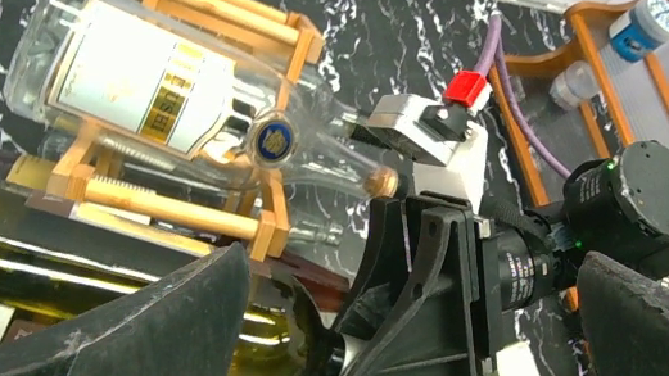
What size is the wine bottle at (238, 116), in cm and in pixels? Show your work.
Physical span ~ 24.1 cm
Opposite edges: (24, 34), (397, 178)
Apparent span = sqrt((397 - 24)**2 + (178 - 34)**2) = 400 px
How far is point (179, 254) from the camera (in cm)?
22.6
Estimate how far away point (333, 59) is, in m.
0.712
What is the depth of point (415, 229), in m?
0.319
